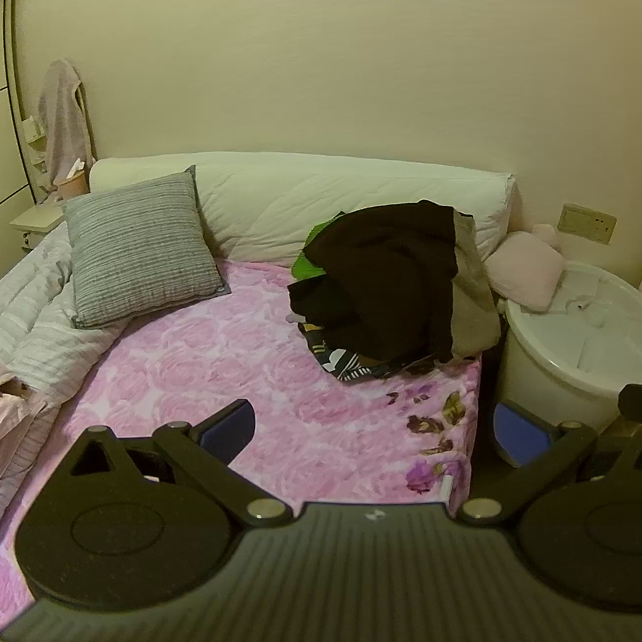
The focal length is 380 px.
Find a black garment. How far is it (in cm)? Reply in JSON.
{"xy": [381, 300], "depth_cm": 63.0}
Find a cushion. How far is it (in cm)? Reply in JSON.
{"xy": [142, 255], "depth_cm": 74.8}
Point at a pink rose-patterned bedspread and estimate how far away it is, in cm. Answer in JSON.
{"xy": [398, 437], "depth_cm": 59.9}
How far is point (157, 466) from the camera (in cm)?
8.1
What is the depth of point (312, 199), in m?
0.86
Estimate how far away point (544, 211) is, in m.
0.91
